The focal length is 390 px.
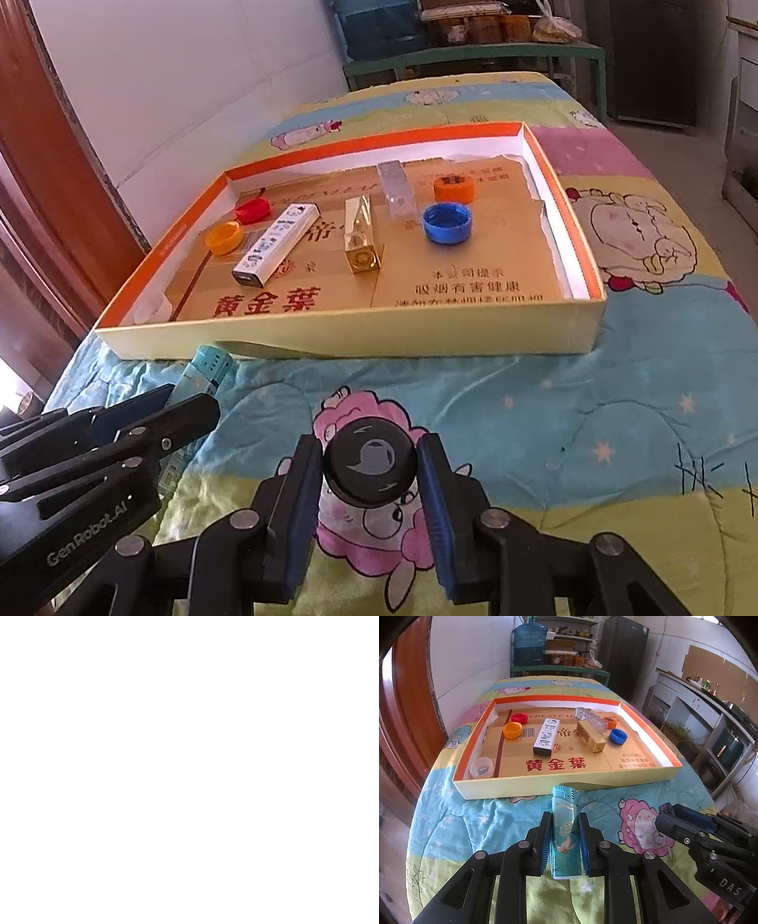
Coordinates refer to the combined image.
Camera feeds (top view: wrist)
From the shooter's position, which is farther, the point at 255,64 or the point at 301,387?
the point at 255,64

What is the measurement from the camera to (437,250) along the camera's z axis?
0.760 feet

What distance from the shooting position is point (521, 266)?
0.207 m

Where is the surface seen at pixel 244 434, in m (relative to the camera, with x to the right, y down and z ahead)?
(-0.064, 0.059, 0.168)

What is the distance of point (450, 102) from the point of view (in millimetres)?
491

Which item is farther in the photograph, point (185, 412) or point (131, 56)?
point (131, 56)

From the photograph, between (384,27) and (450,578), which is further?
(384,27)

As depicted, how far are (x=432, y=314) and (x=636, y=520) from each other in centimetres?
11.6

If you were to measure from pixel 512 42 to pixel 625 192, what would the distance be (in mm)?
1041

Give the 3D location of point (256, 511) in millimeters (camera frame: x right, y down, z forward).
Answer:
(-28, 46, 76)

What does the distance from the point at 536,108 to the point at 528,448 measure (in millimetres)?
449

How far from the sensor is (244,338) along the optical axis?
188 mm

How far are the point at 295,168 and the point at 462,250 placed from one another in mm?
214

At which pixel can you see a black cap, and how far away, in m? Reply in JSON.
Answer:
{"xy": [371, 463], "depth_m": 0.106}

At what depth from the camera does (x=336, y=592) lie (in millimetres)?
109

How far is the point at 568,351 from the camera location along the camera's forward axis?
0.518ft

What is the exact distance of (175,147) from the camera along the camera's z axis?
42.3 centimetres

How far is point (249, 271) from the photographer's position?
24.3cm
